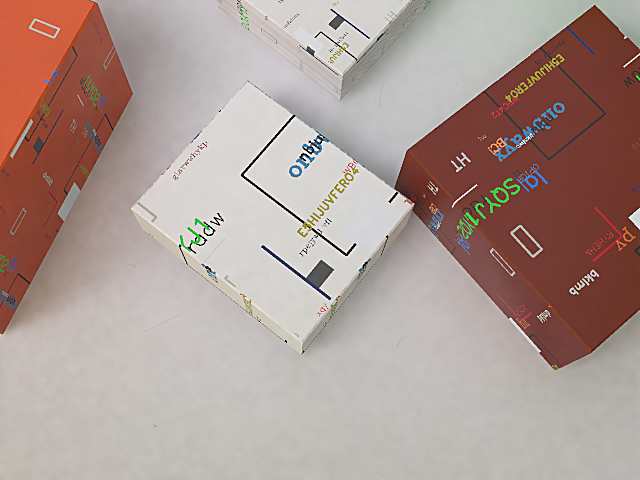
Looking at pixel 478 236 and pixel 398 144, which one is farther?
pixel 398 144

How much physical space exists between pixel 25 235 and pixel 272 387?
116mm

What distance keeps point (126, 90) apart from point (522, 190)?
6.94 inches

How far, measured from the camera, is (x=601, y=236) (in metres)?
0.329

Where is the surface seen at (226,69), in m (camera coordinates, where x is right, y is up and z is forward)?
(-0.043, 0.078, 0.396)

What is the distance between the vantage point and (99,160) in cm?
38.1

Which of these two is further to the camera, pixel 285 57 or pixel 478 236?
pixel 285 57

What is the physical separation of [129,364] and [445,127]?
0.160 meters

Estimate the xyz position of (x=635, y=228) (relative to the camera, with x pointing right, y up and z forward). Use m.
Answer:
(0.121, 0.004, 0.331)

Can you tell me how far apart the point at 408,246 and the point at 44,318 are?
157 millimetres

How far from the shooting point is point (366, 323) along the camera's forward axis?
364 mm

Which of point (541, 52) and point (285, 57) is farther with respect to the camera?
point (285, 57)

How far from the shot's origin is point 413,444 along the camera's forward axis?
0.350 meters

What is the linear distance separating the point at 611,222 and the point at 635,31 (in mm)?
126

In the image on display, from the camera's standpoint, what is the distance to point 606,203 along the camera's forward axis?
333 mm

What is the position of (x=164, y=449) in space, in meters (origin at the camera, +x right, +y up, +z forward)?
(-0.062, -0.084, 0.347)

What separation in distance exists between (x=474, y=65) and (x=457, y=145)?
78 millimetres

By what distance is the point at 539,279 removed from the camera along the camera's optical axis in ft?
1.062

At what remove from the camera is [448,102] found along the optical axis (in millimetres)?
395

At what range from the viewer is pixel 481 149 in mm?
338

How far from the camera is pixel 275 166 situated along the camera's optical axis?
0.352 metres
